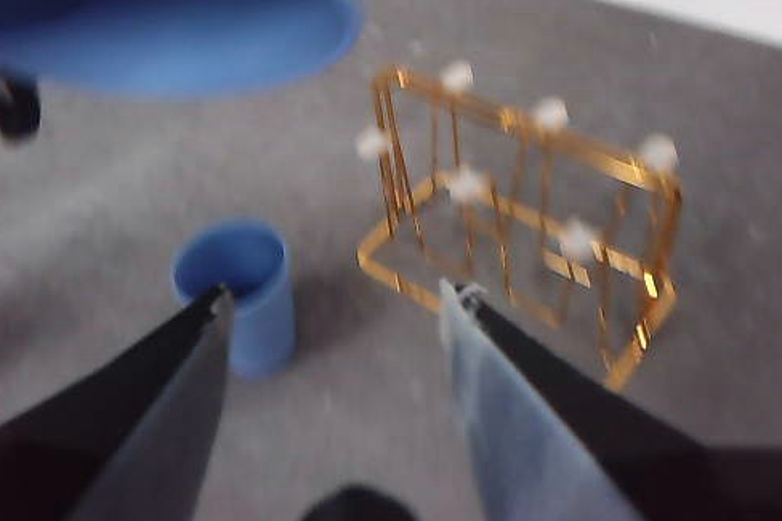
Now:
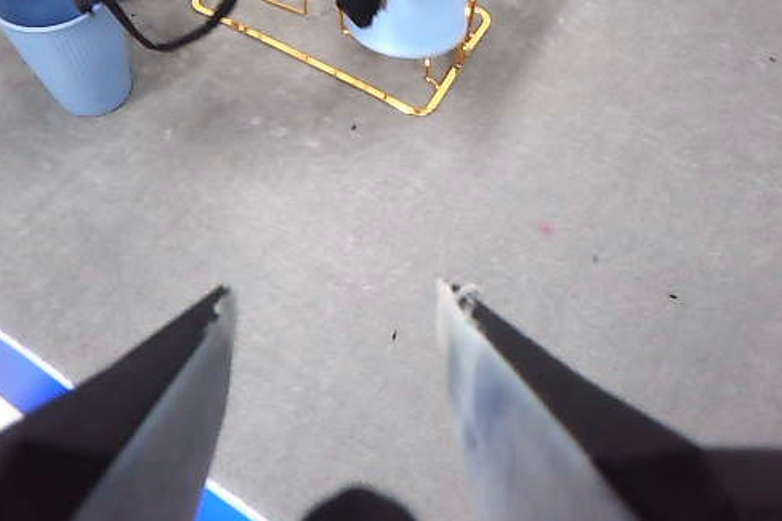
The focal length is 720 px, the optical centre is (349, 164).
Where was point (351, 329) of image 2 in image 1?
out of view
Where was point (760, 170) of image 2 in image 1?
out of view
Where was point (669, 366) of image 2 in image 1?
out of view
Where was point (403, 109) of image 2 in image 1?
hidden
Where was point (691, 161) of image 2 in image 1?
out of view
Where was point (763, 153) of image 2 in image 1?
out of view
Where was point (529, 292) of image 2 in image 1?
out of view
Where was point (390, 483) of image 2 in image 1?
out of view
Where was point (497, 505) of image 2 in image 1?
on the gripper
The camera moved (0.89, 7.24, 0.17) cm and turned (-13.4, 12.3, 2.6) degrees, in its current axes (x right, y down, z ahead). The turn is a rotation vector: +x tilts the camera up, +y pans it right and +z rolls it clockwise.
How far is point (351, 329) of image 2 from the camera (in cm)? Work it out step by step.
In image 1: out of view, so can't triangulate
Depth by eye: about 45.7 cm
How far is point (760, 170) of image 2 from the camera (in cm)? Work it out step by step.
In image 1: out of view, so can't triangulate
Depth by eye: about 52.5 cm
